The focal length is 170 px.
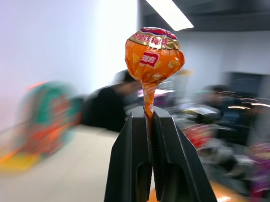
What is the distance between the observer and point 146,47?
0.09 m

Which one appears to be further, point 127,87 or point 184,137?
point 127,87

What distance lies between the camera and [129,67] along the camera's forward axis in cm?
9.7

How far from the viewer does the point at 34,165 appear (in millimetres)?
407

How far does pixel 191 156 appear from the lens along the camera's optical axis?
62 millimetres

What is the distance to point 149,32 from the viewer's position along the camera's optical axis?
0.314 ft

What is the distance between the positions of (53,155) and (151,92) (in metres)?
0.46

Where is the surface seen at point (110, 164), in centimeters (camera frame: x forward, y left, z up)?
(6.1, 0.9, -2.3)

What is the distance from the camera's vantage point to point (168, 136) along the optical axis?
0.07 metres

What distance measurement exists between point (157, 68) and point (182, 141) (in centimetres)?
4.1

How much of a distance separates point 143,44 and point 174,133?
0.05 m

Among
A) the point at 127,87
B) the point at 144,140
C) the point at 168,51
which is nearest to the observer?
the point at 144,140

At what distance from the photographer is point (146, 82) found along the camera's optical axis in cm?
9.3

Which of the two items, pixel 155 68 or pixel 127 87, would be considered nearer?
pixel 155 68

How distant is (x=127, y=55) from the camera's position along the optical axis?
0.322 ft

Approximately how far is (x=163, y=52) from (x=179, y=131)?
0.142 ft

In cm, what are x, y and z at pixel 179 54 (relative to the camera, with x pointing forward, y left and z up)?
(9.2, -2.4, 2.6)
